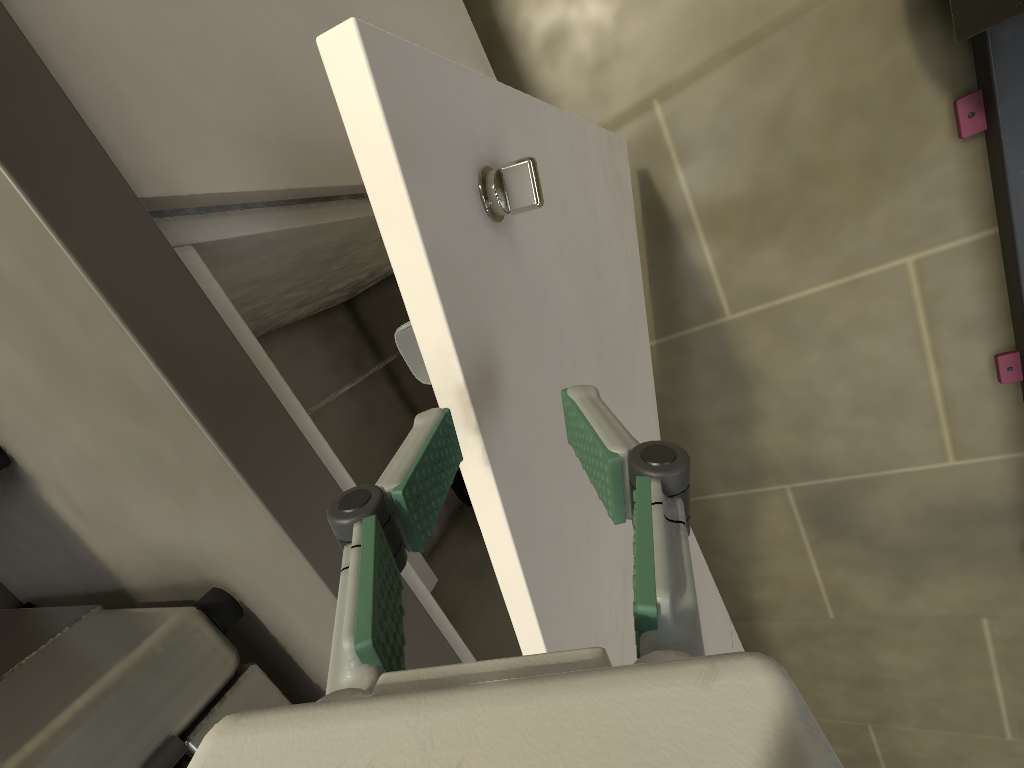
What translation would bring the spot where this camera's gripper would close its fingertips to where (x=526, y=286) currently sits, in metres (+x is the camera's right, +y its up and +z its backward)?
(0.009, 0.080, -0.097)

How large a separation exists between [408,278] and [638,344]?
1.955 ft

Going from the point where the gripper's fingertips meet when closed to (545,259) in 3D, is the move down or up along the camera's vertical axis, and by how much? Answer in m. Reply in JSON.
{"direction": "up", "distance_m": 0.107}

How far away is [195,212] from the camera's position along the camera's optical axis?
0.260m

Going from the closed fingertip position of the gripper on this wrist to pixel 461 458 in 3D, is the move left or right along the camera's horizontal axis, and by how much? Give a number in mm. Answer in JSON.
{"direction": "left", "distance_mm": 20}

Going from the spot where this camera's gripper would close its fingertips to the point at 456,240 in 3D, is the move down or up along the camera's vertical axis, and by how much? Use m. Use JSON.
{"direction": "up", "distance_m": 0.083}

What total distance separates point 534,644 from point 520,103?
1.094ft

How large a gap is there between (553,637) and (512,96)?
0.333 meters

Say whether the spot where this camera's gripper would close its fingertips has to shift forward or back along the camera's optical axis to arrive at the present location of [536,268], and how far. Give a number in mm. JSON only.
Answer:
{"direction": "forward", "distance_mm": 115}

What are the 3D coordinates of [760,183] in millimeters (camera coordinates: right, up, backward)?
(459, 370, -768)

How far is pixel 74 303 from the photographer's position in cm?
18.1

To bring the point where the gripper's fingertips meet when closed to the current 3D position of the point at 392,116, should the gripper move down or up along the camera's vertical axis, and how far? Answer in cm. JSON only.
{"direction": "up", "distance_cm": 11.5}

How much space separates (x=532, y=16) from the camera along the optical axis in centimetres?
77.9

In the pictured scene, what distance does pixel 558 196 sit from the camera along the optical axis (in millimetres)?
328

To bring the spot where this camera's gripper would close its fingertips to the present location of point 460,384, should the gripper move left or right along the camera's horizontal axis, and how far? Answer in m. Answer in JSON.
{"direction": "left", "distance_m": 0.022}

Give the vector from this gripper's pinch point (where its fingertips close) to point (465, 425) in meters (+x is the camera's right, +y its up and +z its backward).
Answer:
(-0.021, 0.001, -0.034)

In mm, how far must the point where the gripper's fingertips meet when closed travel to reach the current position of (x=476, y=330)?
60

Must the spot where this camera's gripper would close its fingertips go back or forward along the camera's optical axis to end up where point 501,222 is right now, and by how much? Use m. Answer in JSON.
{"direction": "forward", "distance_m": 0.069}

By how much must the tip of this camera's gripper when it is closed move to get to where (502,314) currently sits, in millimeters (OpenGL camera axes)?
(-4, 57, -63)

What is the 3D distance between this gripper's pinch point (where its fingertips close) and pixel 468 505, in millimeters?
787
